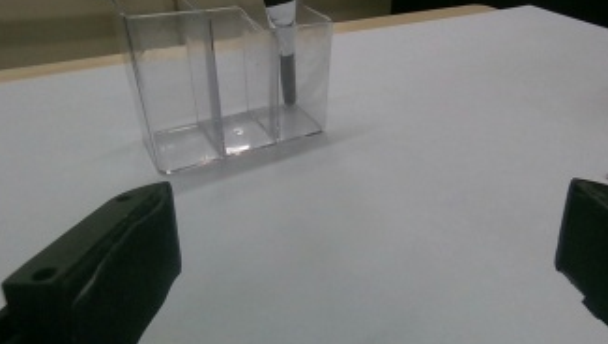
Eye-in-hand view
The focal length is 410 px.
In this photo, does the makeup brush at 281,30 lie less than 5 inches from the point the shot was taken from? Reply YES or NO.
NO
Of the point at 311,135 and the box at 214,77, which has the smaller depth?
The box at 214,77.
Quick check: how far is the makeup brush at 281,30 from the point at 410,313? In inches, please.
I get 7.0 inches.
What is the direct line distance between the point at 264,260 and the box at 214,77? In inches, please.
4.5 inches
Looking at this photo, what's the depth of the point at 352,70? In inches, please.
The depth is 16.6 inches.
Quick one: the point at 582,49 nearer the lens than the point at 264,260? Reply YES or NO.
NO
